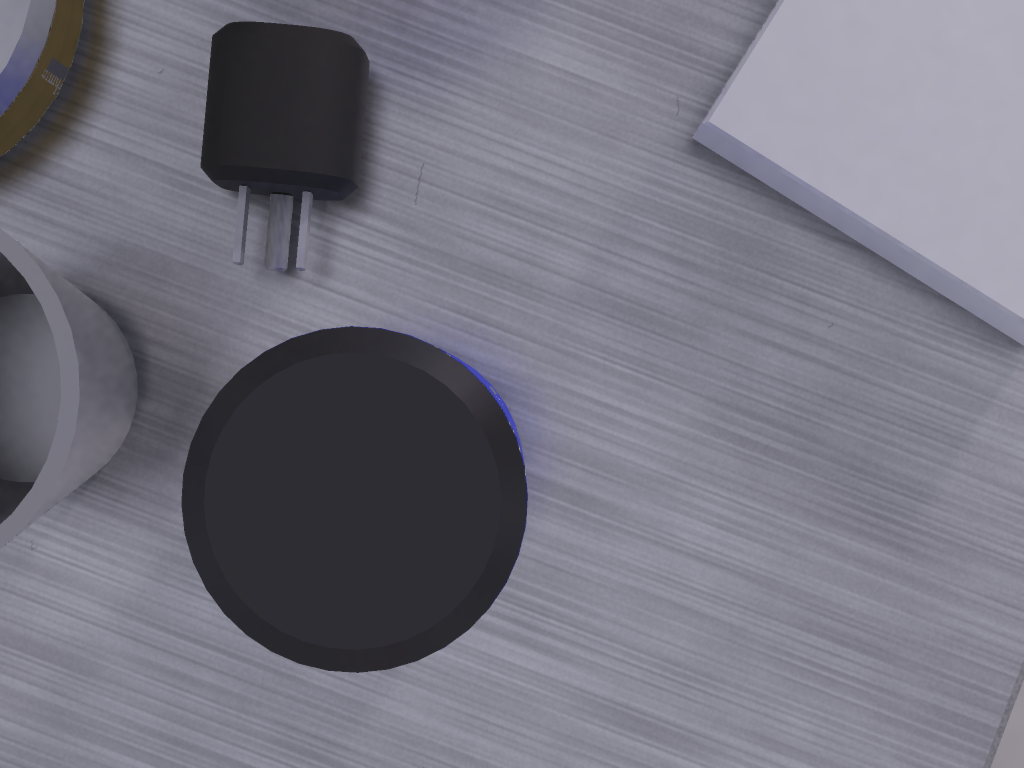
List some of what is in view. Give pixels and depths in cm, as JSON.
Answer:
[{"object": "charger", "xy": [284, 124], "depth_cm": 43.1}]

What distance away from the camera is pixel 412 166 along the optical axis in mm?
470

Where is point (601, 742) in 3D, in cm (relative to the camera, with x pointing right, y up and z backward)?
(1.9, -7.6, -47.0)

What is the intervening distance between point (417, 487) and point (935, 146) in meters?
0.158

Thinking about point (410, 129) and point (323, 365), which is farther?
point (410, 129)

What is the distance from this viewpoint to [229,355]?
0.470m

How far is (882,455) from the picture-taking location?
1.541 feet

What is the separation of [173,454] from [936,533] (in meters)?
0.162

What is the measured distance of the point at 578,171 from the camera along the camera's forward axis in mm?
470

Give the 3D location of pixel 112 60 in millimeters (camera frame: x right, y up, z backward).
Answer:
(-85, 68, -470)

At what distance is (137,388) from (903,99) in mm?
170

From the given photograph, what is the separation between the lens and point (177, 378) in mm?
470

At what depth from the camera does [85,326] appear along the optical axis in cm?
38.5

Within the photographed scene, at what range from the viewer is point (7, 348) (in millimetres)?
466

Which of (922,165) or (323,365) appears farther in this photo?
(922,165)

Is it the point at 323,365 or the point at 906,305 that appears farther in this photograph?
the point at 906,305

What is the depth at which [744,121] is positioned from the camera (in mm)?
442

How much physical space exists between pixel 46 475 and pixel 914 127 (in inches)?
7.43
